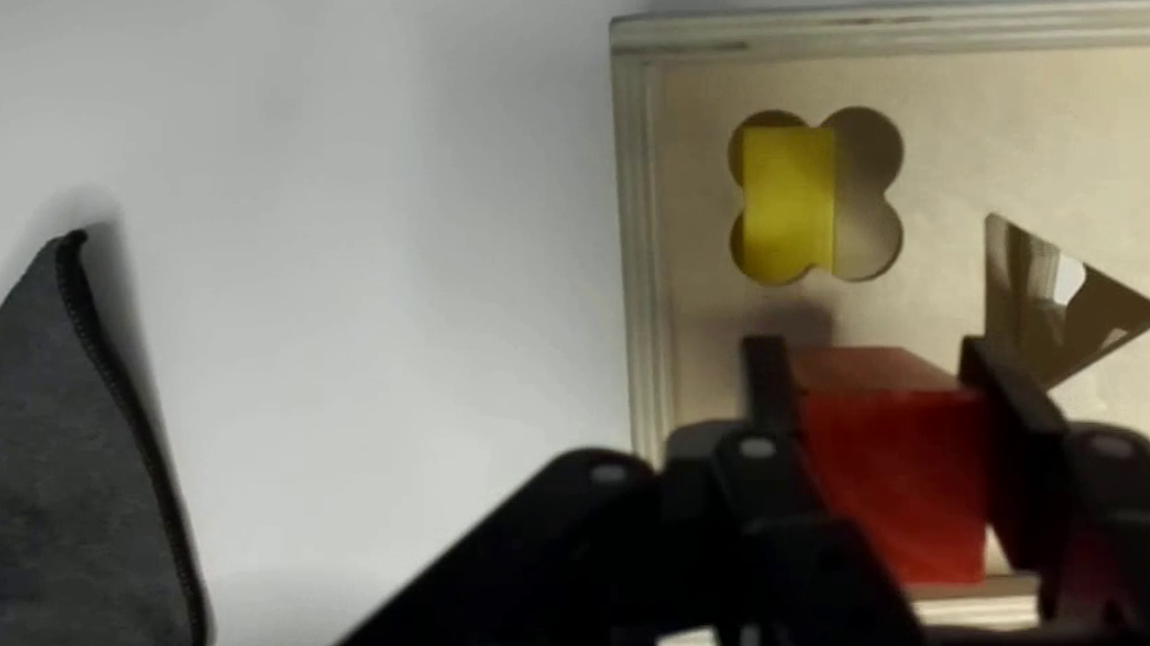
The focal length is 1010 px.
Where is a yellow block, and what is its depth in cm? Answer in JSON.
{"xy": [790, 152], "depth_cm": 21.6}
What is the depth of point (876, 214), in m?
0.220
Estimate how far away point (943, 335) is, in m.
0.224
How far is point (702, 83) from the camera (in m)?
0.210
